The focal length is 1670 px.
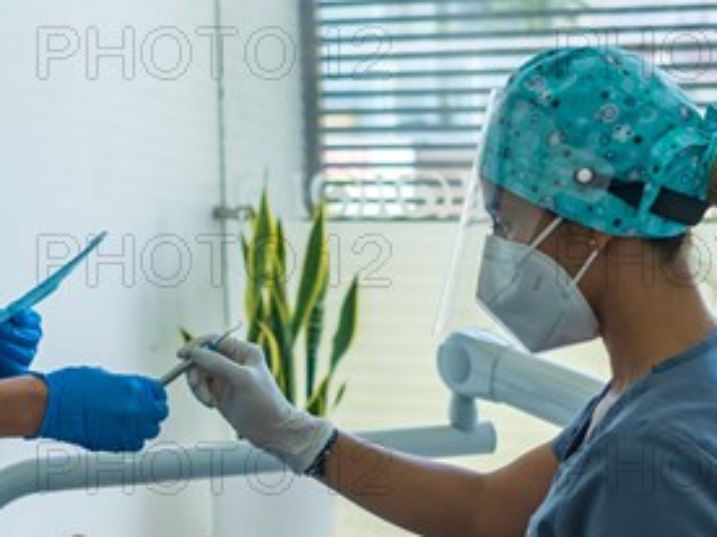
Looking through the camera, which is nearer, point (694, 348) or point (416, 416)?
point (694, 348)

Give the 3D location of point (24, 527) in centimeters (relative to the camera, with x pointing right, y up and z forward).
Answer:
(-71, -55, 349)

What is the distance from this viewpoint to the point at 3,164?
3.33 meters

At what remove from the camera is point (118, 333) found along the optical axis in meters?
3.82

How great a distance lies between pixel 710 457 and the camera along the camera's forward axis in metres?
1.31

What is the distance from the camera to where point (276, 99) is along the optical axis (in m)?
4.40

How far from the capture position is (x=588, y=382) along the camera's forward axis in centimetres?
184

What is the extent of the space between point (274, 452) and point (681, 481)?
1.86ft

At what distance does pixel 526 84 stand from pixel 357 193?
9.52 feet

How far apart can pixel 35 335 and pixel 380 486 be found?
16.0 inches

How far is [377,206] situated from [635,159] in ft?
9.58

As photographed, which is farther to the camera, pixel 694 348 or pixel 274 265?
pixel 274 265

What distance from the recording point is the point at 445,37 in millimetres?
4249

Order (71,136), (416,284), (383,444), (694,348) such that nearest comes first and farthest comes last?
(694,348) < (383,444) < (71,136) < (416,284)

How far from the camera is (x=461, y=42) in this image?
13.9ft

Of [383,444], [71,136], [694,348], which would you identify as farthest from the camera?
[71,136]

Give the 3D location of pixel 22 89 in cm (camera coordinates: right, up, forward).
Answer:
(-69, 37, 341)

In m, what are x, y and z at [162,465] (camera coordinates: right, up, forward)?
(-0.23, -0.24, 1.98)

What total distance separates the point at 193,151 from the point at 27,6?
810 mm

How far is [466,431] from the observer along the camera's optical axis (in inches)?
79.1

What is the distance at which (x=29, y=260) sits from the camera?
340 cm

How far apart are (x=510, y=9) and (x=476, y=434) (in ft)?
7.64

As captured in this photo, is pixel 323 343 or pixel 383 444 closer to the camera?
pixel 383 444
